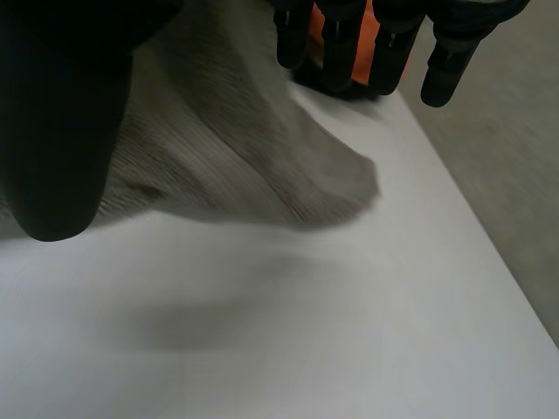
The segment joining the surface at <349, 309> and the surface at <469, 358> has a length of 6.3 inches.
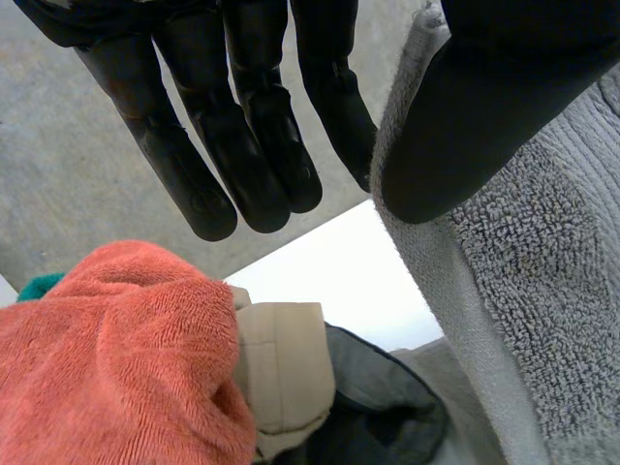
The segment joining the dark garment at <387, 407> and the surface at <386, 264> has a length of 8.9 inches.
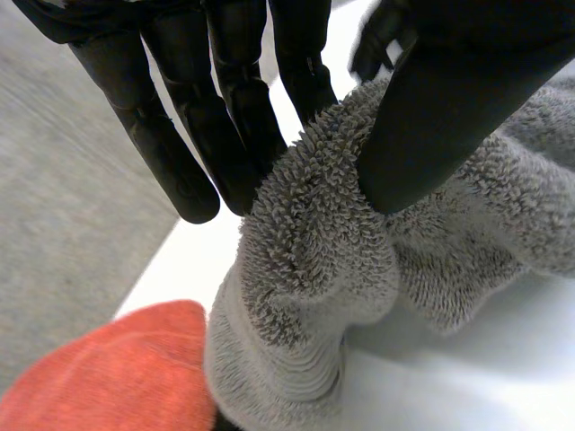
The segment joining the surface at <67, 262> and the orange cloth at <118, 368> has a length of 15.4 inches.
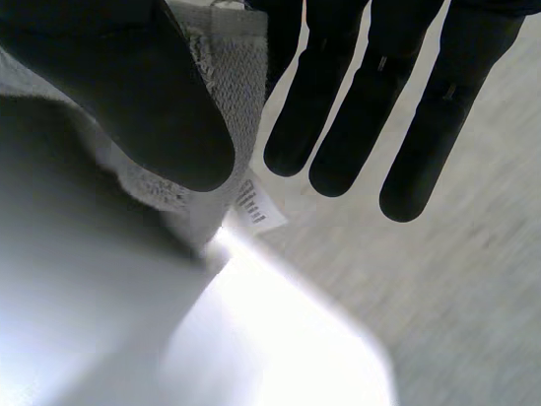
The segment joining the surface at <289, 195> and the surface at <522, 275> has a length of 12.8 inches.
